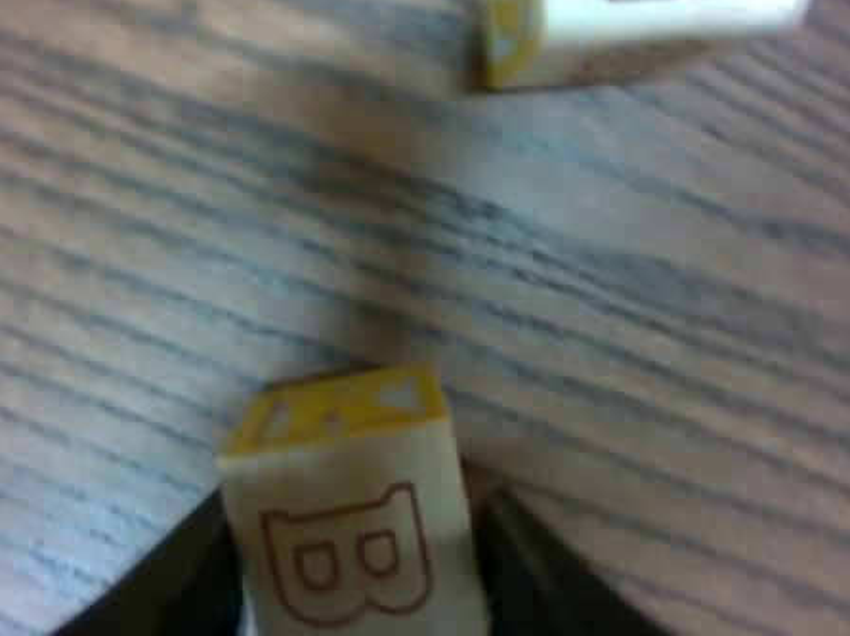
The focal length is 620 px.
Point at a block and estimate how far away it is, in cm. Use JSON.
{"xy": [340, 470], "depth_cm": 7.6}
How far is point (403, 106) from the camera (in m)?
0.099
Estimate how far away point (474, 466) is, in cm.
10.5
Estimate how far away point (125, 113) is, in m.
0.100
